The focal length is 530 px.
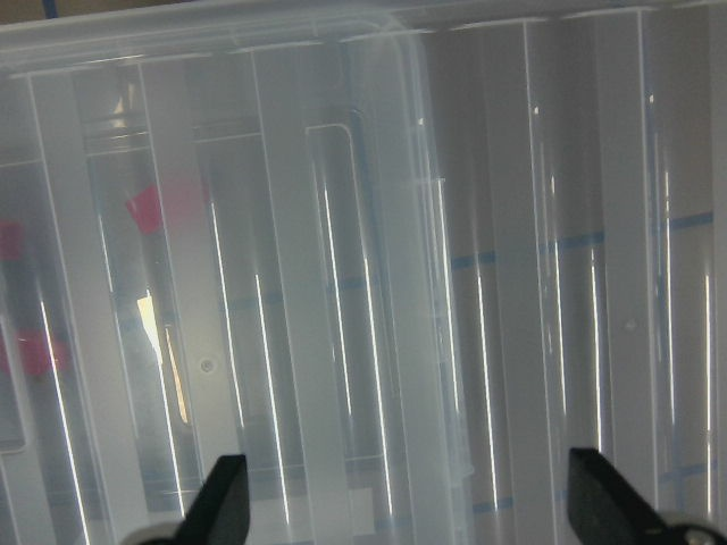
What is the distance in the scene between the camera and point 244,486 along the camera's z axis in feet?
0.464

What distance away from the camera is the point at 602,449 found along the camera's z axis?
0.480 metres

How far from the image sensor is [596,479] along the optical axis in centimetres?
12.7

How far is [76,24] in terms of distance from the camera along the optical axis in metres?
0.285

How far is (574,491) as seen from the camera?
0.464 feet

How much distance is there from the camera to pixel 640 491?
48.9 centimetres
